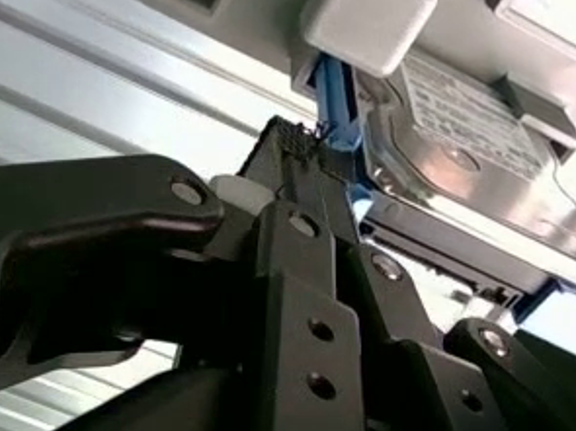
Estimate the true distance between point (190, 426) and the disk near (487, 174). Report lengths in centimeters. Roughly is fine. Around 20 cm.
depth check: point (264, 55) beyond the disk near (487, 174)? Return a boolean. True
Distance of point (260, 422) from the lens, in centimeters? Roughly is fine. Roughly 8 cm from the viewpoint.
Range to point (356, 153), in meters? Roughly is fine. Around 0.24 m.
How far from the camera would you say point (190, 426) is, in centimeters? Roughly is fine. 8 cm.
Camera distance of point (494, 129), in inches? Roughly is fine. Looks like 12 in.
